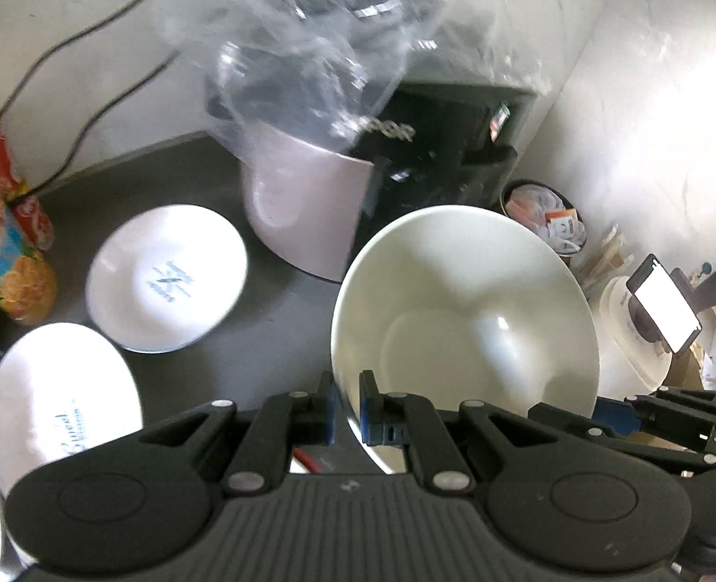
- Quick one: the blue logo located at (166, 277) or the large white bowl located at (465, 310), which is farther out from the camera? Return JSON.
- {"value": "blue logo"}
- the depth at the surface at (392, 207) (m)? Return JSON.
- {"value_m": 0.247}
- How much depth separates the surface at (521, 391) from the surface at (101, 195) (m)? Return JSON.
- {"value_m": 0.177}
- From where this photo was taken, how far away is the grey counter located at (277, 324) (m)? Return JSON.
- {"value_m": 0.345}
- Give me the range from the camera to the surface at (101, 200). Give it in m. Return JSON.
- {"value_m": 0.373}
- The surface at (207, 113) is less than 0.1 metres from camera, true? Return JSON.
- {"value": false}
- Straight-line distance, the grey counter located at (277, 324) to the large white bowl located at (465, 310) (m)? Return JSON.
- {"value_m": 0.200}
